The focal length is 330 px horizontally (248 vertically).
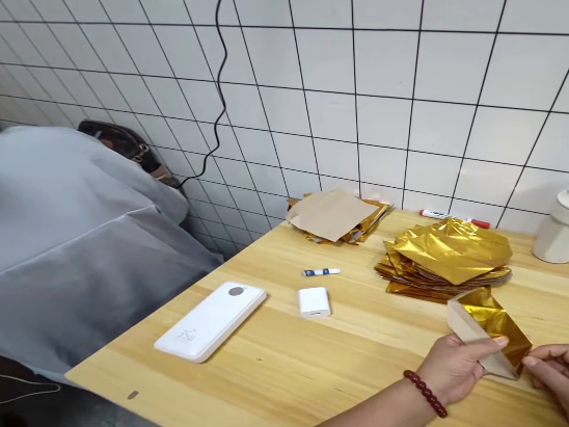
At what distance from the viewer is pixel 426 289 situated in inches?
17.55

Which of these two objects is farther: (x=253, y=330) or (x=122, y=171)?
(x=122, y=171)

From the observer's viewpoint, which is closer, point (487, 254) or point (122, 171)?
point (487, 254)

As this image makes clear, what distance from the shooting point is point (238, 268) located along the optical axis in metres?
0.574

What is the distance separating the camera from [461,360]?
0.266 meters

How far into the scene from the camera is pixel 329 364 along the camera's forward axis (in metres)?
0.363

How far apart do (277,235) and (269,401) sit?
1.260 ft

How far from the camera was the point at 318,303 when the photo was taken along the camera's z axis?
44.8cm

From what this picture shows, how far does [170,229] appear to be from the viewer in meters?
0.639

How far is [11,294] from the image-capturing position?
0.499m

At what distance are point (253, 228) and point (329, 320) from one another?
70.1 centimetres

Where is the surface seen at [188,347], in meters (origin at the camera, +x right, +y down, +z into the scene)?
(-0.119, 0.215, 0.405)

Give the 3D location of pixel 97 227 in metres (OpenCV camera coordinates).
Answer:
(-0.237, 0.033, 0.517)

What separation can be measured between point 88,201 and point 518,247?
0.657 meters

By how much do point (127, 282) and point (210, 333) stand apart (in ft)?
0.707

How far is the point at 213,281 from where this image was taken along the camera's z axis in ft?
1.815

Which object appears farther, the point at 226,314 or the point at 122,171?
the point at 122,171

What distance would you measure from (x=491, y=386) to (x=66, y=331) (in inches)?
24.06

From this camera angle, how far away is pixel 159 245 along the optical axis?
59.3cm

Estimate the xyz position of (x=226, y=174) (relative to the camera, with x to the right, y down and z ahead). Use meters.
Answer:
(-0.138, -0.121, 0.972)

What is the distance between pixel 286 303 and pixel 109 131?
0.837 meters
